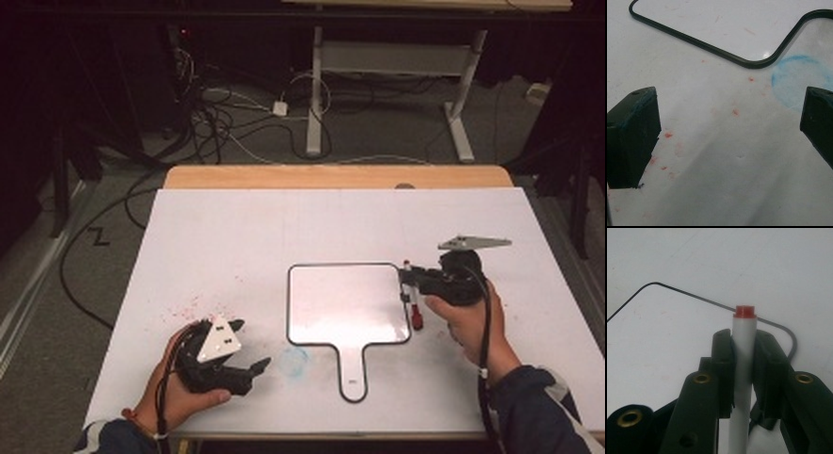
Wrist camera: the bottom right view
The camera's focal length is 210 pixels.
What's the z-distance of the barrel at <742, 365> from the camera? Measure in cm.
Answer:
9.4 cm
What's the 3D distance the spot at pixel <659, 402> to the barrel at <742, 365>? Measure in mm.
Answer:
103 mm
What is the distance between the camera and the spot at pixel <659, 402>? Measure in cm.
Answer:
16.8 cm
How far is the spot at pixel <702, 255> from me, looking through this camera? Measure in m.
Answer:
0.277 m
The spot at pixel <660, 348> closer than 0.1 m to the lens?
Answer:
no
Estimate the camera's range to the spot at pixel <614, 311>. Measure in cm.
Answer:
25.7 cm
